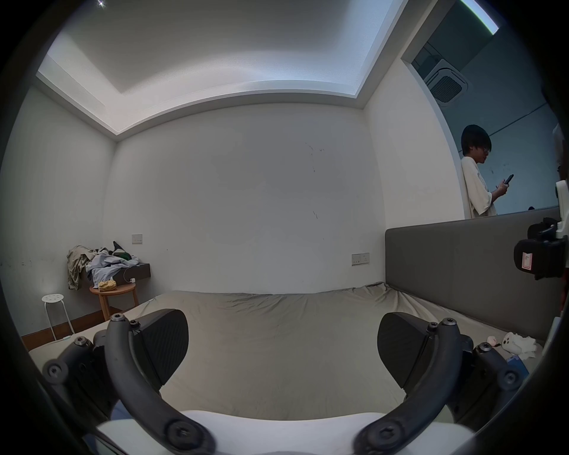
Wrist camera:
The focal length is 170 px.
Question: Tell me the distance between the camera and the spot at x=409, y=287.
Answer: about 0.96 meters

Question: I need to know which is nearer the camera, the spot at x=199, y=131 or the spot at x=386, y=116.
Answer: the spot at x=386, y=116

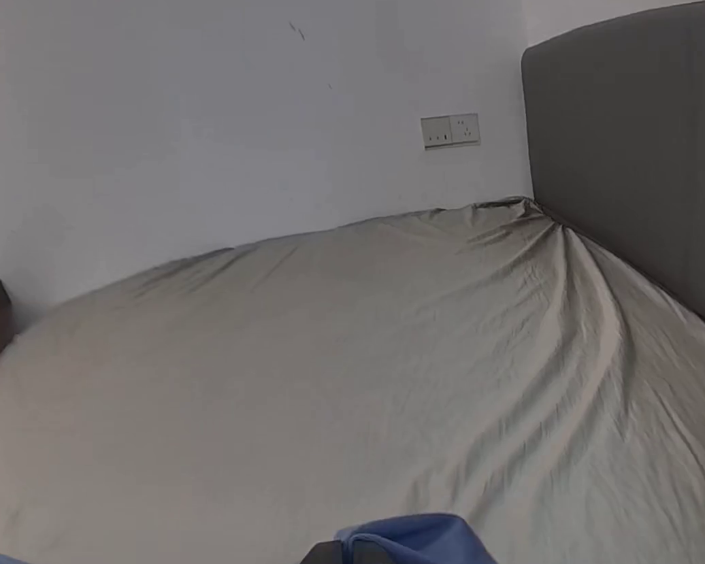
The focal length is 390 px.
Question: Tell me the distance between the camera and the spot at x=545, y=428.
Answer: about 0.35 meters

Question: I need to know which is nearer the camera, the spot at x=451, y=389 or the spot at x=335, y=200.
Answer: the spot at x=451, y=389

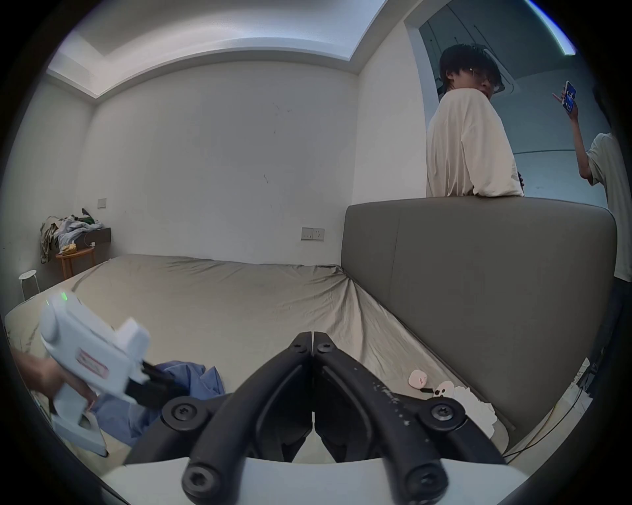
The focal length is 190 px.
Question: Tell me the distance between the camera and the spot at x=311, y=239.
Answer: about 1.44 meters

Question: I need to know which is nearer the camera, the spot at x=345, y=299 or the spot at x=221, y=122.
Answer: the spot at x=345, y=299

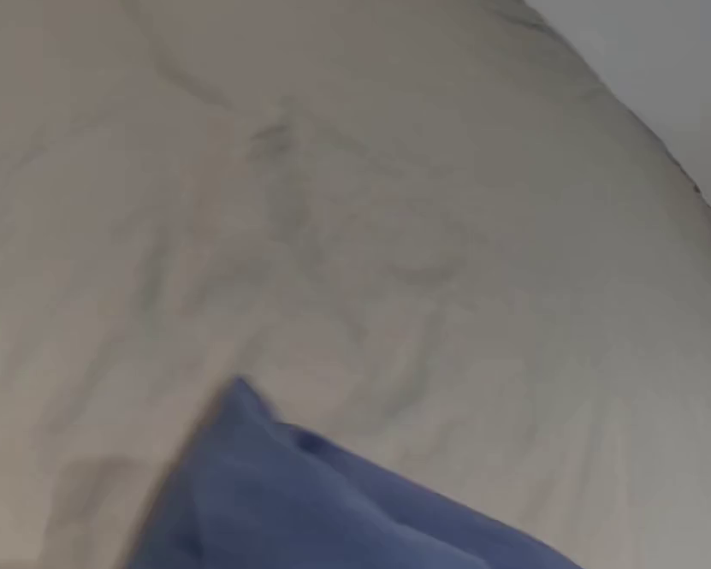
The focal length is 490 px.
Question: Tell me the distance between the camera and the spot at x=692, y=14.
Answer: about 0.91 meters

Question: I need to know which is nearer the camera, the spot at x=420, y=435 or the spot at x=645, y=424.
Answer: the spot at x=420, y=435

